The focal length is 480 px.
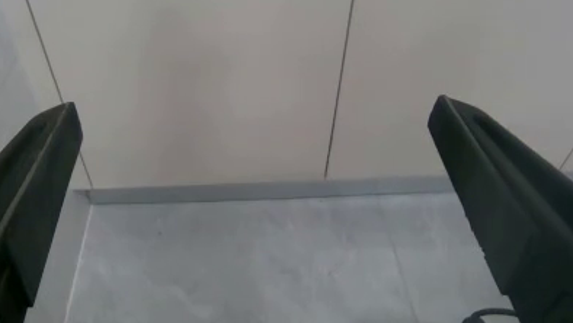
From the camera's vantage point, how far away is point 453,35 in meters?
0.64

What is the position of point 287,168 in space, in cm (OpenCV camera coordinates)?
(-0.3, 1.0, 77.6)

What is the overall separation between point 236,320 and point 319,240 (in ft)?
0.68

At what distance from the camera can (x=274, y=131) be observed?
0.71m

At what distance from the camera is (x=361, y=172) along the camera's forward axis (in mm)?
810

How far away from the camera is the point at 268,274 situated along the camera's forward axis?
0.80 m

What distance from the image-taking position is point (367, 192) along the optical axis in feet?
3.03

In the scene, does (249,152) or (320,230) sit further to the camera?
(320,230)

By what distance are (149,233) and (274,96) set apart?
0.35 meters

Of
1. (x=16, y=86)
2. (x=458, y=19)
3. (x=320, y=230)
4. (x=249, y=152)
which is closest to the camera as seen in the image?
(x=16, y=86)

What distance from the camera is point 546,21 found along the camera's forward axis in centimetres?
64.9

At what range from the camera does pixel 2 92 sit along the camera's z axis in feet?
1.69

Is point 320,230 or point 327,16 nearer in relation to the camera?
point 327,16

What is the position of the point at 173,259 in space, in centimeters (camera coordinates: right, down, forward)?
(-19.5, 16.8, 79.1)

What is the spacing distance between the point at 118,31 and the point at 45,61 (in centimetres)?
10.9

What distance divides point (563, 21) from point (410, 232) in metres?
0.41

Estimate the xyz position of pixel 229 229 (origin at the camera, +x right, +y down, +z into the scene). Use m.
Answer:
(-0.107, 0.121, 0.847)

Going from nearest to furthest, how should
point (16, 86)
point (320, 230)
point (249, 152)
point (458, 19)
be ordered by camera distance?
point (16, 86), point (458, 19), point (249, 152), point (320, 230)

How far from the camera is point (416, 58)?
0.66m

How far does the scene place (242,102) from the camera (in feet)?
2.18

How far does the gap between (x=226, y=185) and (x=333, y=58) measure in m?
0.33

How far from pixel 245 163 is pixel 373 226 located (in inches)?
10.95

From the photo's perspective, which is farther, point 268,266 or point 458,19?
point 268,266
